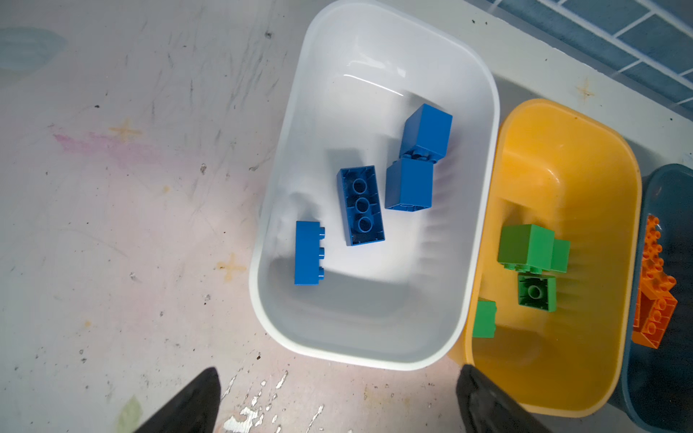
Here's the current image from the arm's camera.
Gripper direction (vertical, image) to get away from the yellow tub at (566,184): down.
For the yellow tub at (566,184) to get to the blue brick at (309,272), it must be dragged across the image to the left.
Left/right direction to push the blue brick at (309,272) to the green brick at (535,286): right.
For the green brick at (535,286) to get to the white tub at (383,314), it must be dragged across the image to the left.
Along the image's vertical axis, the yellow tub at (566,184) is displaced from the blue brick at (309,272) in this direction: up.
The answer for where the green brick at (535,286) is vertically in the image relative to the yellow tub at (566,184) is down.
